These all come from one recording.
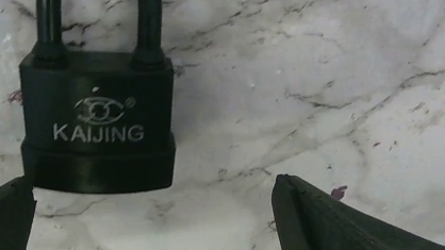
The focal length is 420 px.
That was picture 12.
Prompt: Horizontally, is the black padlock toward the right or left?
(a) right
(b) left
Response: b

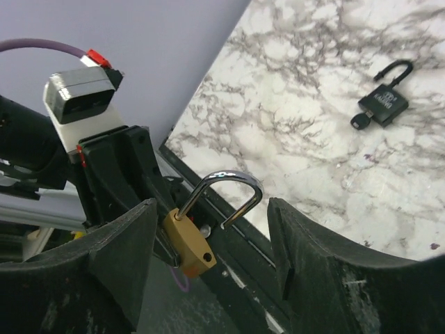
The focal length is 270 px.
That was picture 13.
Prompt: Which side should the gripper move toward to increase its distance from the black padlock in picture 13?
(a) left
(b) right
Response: a

